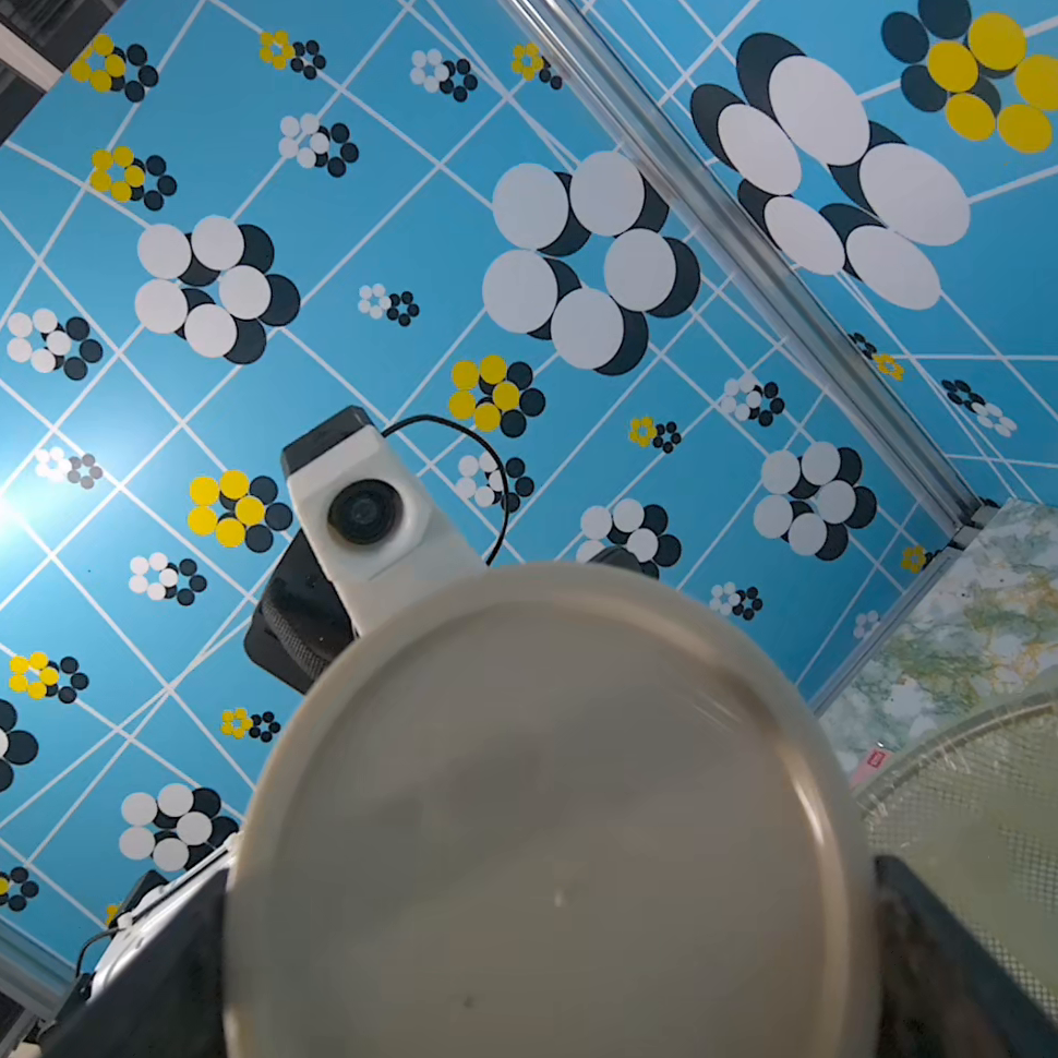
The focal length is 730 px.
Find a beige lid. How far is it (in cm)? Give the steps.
Pixel: (553, 947)
Edges: (237, 861), (867, 861)
Apparent span = 867 - 237 = 630 px
Physical span ~ 7.1 cm
Depth = focal length * physical span / apparent span = 730 * 7.1 / 630 = 8.2 cm
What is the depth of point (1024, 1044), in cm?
6.4
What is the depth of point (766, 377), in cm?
81.1
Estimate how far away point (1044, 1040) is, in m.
0.065
